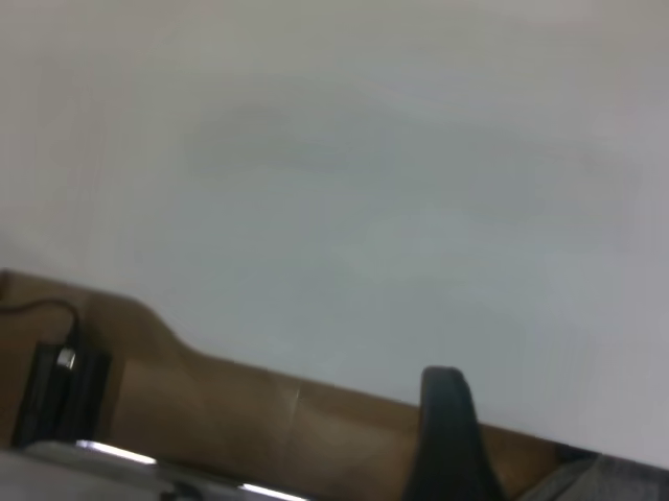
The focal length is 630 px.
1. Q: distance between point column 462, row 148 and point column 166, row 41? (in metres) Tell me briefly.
Going straight from point column 462, row 148 to point column 166, row 41 covers 0.224 metres.
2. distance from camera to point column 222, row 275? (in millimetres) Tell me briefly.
The camera sees point column 222, row 275 at a depth of 417 millimetres.
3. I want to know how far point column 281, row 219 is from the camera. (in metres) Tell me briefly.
Seen from the camera, point column 281, row 219 lies at a depth of 0.424 metres.
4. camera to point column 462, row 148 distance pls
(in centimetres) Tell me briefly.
The estimated depth of point column 462, row 148 from the camera is 42.9 centimetres.
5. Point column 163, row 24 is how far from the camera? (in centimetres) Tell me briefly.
Relative to the camera, point column 163, row 24 sits at a depth of 46.3 centimetres.
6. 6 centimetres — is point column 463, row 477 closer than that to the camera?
no
